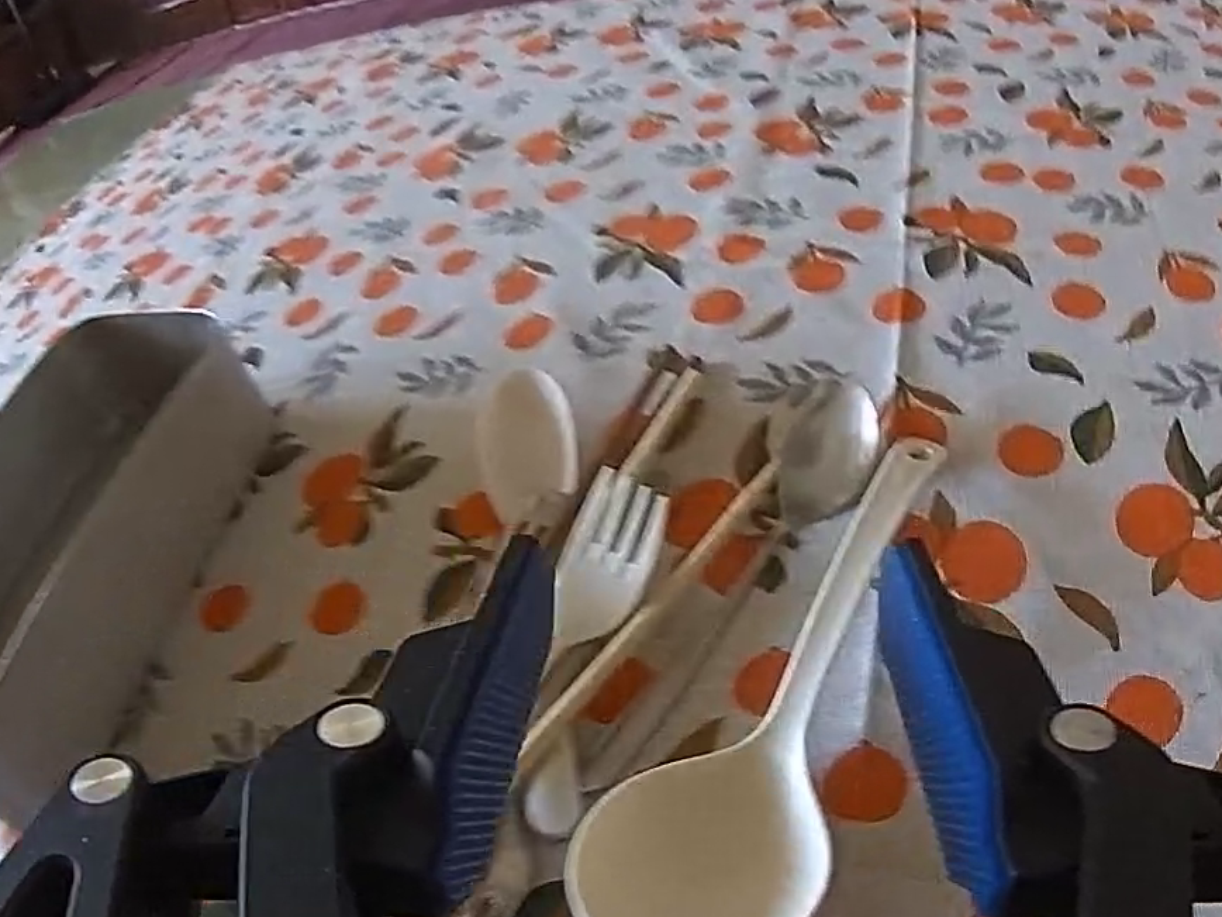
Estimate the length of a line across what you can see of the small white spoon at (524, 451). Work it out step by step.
True size ≈ 3.5 cm
Edges: (475, 451), (577, 451)
Size in pixels = 577 − 475 = 102 px
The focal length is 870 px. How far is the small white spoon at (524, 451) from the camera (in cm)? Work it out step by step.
Distance = focal length × true size ÷ size in pixels = 870 × 3.5 ÷ 102 = 29.9 cm
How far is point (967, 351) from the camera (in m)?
0.298
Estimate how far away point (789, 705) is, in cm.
20.0
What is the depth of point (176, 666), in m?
0.242
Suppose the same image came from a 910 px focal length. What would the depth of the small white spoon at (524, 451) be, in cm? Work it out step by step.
Distance = focal length × true size ÷ size in pixels = 910 × 3.5 ÷ 102 = 31.2 cm
